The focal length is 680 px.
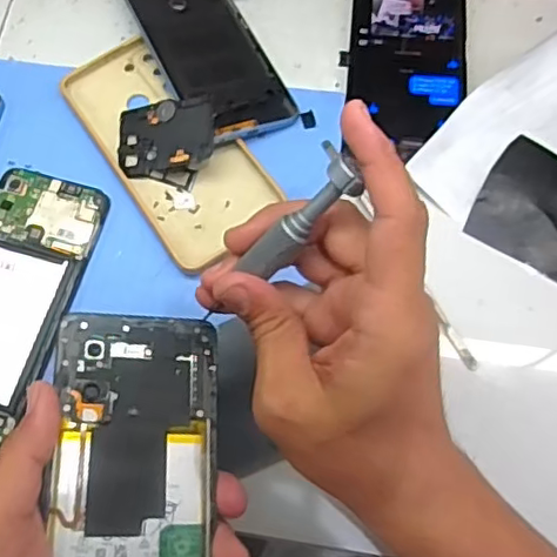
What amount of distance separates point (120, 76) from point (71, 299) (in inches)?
6.26

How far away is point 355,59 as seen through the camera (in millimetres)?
459

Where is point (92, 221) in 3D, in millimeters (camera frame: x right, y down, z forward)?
(-116, -35, 409)

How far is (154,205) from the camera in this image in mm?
415

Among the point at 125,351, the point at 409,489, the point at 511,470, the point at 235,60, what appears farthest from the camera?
the point at 235,60

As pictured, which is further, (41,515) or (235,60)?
(235,60)

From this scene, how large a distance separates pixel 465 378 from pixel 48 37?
1.194 ft

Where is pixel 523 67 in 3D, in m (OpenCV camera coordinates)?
(0.152, -0.132, 0.425)

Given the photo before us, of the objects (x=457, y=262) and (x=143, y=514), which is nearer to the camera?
(x=143, y=514)

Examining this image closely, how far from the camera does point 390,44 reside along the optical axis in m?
0.463

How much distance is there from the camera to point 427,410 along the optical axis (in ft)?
0.917

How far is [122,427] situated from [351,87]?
27.2cm

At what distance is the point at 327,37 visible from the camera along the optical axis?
1.559 ft

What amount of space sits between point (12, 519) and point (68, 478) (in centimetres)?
3.3

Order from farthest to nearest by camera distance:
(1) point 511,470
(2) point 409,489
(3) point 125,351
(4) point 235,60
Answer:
(4) point 235,60 > (1) point 511,470 > (3) point 125,351 > (2) point 409,489

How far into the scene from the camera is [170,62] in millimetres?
430

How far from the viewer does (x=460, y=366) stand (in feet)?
1.336

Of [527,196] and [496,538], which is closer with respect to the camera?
[496,538]

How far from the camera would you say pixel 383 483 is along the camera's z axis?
0.280 m

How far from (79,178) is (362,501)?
0.254 m

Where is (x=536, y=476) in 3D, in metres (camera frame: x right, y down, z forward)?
(0.139, 0.106, 0.398)

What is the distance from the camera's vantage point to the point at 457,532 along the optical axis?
29.1cm

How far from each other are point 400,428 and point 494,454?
0.500 ft
